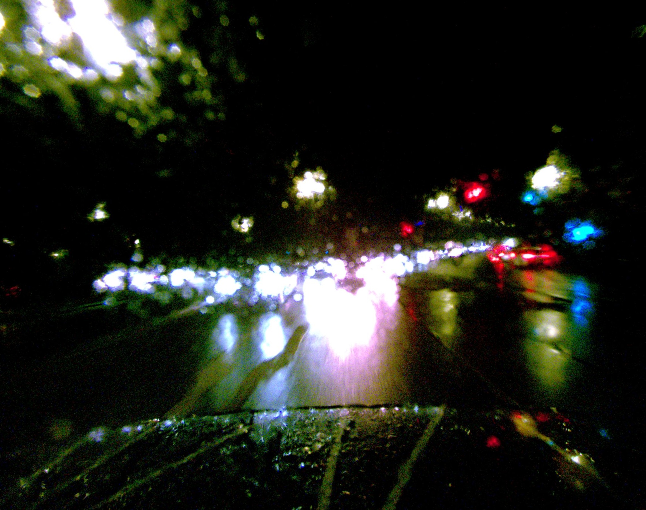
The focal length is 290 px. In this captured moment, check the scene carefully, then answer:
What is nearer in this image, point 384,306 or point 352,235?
point 384,306

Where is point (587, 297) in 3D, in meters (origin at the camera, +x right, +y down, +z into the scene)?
(8.67, 1.40, 8.90)

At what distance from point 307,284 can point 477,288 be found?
9.43 metres

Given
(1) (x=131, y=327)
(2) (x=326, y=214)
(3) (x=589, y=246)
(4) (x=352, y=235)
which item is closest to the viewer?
(1) (x=131, y=327)

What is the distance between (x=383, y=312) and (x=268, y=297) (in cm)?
356

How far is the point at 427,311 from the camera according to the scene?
828 cm

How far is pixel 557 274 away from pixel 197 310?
2252 centimetres

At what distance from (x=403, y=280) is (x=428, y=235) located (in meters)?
27.3

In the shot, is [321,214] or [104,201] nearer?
[104,201]

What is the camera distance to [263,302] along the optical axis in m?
9.21

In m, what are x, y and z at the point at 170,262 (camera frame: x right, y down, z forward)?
(-35.34, 1.66, 70.87)

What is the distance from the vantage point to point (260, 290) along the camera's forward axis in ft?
30.3

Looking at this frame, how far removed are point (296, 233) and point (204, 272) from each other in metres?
28.9

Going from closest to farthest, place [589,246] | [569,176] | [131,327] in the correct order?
1. [131,327]
2. [569,176]
3. [589,246]

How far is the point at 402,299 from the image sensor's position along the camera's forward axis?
10.6 metres

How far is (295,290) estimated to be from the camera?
12608 millimetres

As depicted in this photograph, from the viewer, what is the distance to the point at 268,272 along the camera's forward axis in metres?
9.27

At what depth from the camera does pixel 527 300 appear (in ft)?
29.2

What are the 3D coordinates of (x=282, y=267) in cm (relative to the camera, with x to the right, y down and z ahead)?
(-153, 45, 1123)

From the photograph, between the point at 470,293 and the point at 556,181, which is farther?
the point at 556,181

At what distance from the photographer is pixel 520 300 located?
8.90 m

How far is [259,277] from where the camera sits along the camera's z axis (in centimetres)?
928

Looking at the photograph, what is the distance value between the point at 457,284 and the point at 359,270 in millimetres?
5475
